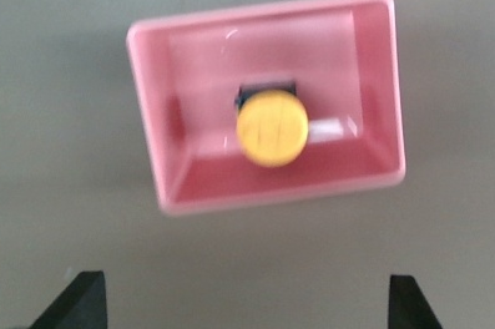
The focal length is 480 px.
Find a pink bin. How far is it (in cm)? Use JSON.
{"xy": [332, 44], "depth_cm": 32.9}
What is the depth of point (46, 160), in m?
0.33
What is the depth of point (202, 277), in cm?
36.2
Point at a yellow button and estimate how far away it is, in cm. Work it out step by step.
Location: (273, 119)
Opposite edges: (272, 90), (272, 166)
Size in pixels = 166 - 90 = 76 px
True size ~ 4.1 cm
Distance = focal length * true size / size in pixels = 480 * 4.1 / 76 = 25.9 cm
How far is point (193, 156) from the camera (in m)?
0.34
